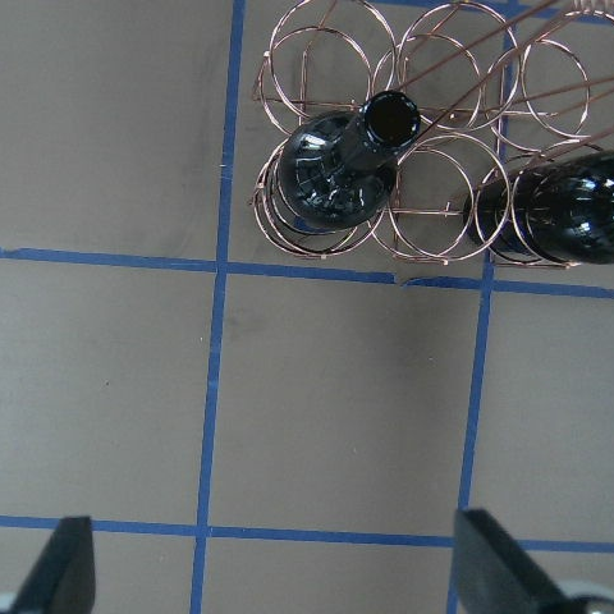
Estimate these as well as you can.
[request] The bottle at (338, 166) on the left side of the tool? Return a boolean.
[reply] false
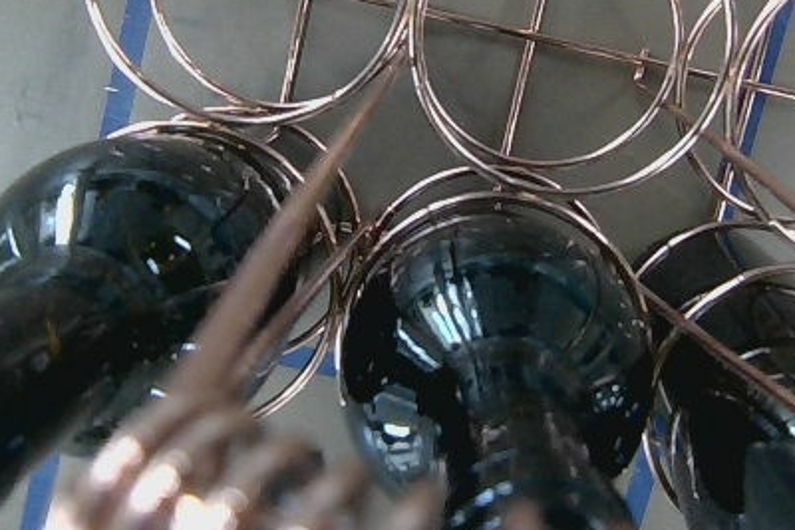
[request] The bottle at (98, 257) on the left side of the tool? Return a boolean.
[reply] true
